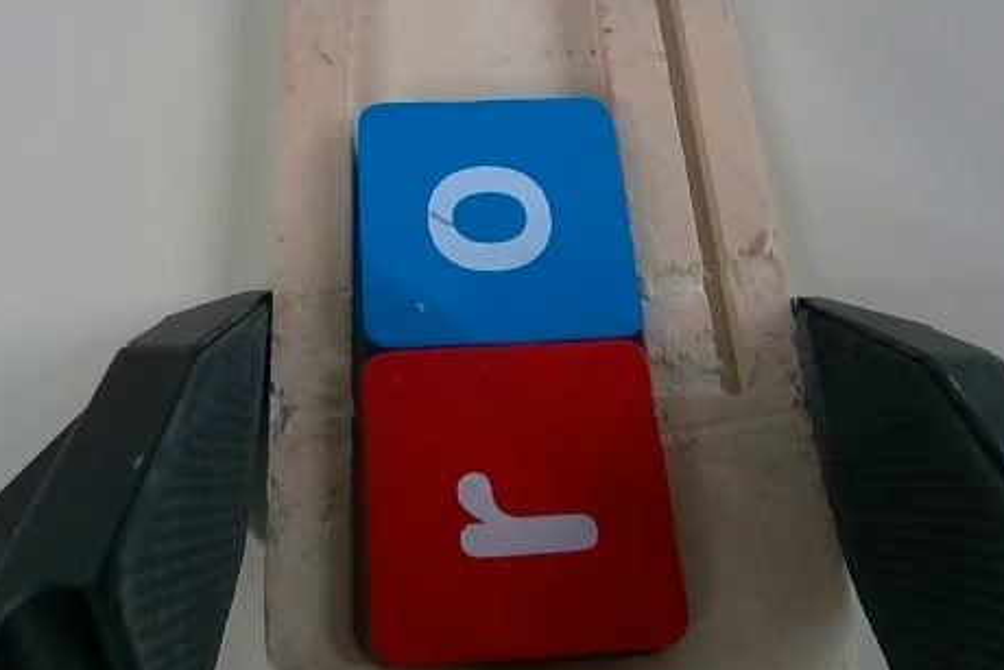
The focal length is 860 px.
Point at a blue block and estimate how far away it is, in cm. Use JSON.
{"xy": [492, 225], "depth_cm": 9.7}
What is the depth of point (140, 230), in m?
0.114
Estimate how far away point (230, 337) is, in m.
0.085
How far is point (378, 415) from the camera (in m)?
0.087
